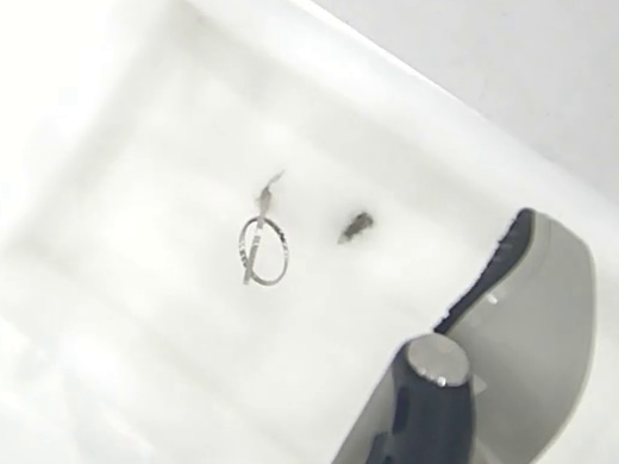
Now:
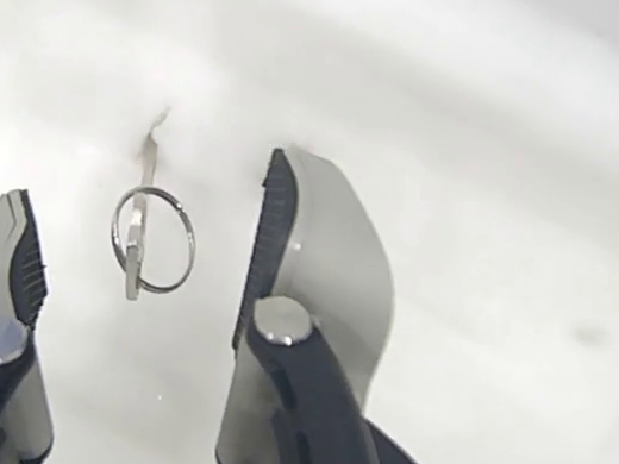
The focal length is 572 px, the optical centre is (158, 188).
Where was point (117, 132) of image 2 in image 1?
[245, 182]
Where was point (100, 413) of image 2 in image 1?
[196, 376]
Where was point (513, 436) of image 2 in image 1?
hidden
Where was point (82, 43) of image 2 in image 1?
[234, 121]
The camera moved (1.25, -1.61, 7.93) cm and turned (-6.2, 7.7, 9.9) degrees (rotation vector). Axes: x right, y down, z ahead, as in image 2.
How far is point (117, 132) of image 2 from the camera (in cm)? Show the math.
Same point in image 1: (245, 182)
Lens distortion: small
Without the rotation = (245, 182) rotated by (6.2, -7.7, -9.9) degrees = (161, 112)
Parallax in x = 161 - 117 = 44 px
Pixels from centre = 161 - 158 = 3 px
Depth = (focal length * move right - pixels from centre * move ahead) / parallax = (572 * 1.25 - 3 * 7.93) / 44 = (715 - 23.79) / 44 = 691.21 / 44 = 15.7 cm
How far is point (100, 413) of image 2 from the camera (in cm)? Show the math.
Same point in image 1: (196, 376)
Lens distortion: small
Without the rotation = (196, 376) rotated by (6.2, -7.7, -9.9) degrees = (145, 307)
Parallax in y = 307 - 413 = -106 px
Pixels from centre = 307 - 188 = 119 px
Depth = (focal length * move down - pixels from centre * move ahead) / parallax = (572 * (-1.61) - 119 * 7.93) / (-106) = (-920.92 - 943.67) / (-106) = -1864.59 / (-106) = 17.6 cm
